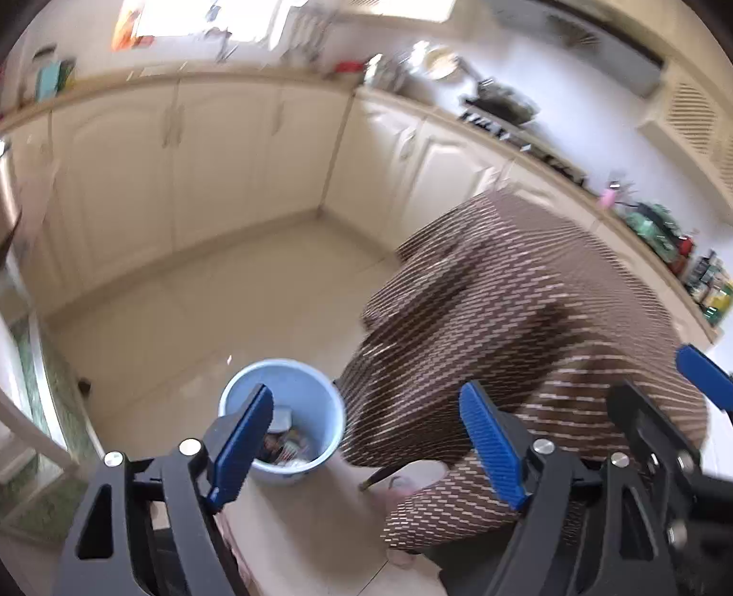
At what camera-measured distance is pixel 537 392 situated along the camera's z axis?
22.2 centimetres

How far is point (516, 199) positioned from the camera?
0.47 metres

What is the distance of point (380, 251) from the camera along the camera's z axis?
1.49 metres

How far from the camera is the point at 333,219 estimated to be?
1603 mm

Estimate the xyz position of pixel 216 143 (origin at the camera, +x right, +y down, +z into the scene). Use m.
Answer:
(-0.539, -0.561, 0.855)

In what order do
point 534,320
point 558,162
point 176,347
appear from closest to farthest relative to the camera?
point 534,320 < point 176,347 < point 558,162

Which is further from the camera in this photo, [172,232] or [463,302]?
[172,232]

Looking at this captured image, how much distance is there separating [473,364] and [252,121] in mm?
1113

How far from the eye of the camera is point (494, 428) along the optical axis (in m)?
0.09

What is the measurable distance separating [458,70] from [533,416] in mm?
1844

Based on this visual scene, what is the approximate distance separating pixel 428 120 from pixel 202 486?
131.4 centimetres

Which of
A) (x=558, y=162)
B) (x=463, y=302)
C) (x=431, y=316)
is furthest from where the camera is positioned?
(x=558, y=162)

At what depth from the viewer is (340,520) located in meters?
0.58

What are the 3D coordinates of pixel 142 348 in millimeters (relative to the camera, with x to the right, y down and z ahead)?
(-733, 156, 746)

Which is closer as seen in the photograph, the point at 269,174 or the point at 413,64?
the point at 269,174

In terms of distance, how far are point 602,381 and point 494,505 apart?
6.22 inches

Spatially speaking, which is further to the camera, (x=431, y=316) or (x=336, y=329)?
(x=336, y=329)

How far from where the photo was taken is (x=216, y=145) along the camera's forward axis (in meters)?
0.86

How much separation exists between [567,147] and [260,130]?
58.61 inches

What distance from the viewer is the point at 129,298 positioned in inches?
33.61

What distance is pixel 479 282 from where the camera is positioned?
30.5 cm

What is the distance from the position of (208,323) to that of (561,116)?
1.91 meters

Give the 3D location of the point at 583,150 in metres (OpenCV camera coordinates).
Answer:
(1.134, -0.790, 1.082)
